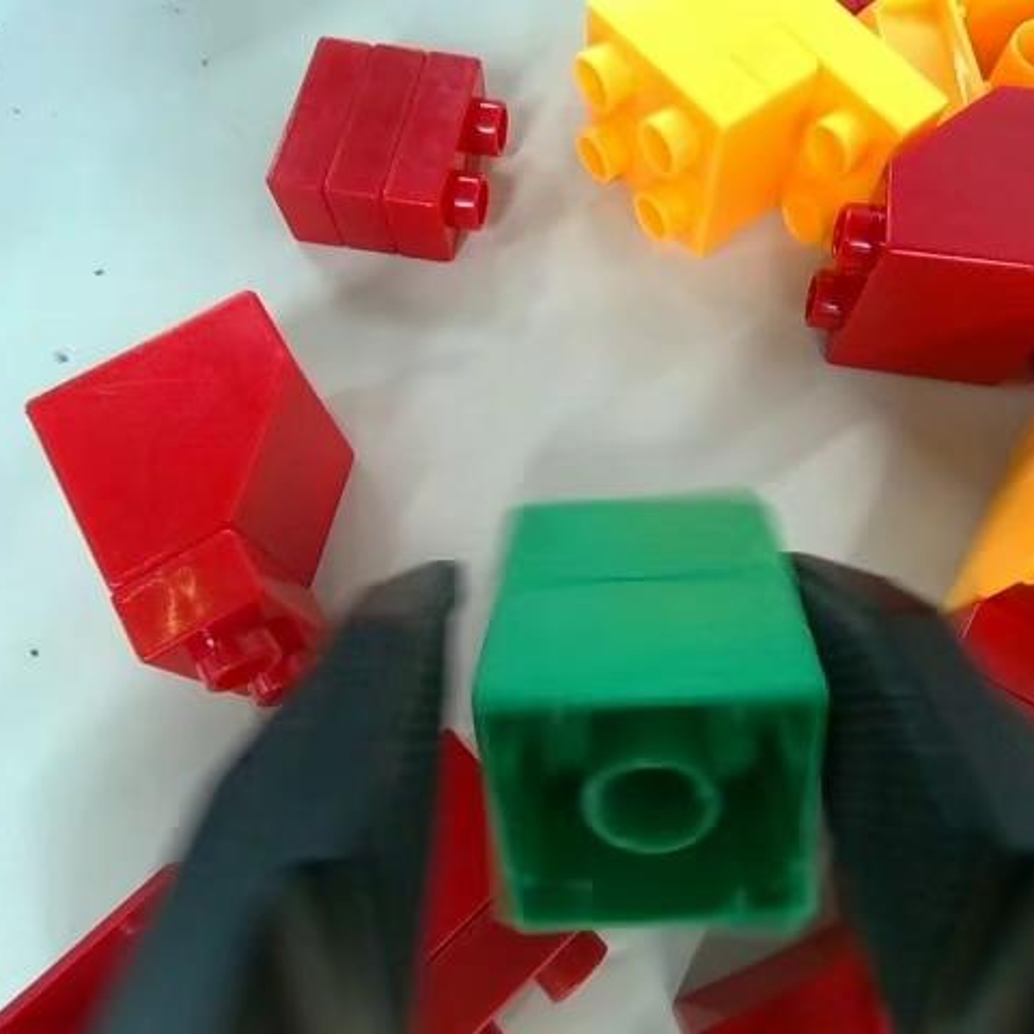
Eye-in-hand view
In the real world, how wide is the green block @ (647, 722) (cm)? 3.0 centimetres.
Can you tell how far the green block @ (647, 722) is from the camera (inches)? 2.9 inches.
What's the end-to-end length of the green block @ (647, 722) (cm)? 4.7 centimetres.
